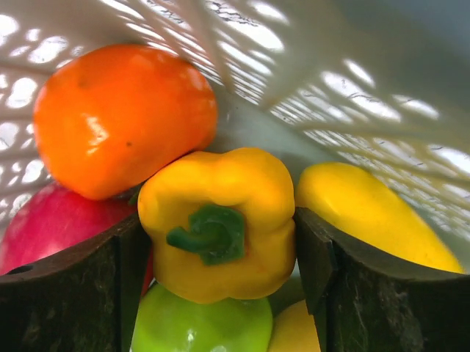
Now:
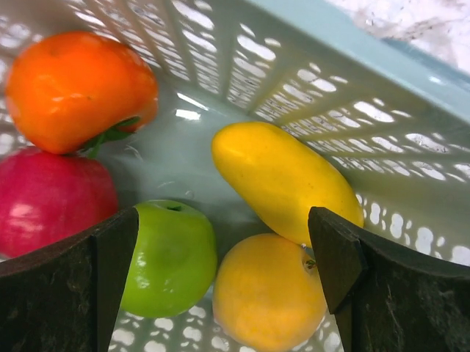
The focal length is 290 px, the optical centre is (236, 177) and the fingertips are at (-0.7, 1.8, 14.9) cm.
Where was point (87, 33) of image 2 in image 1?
[136, 48]
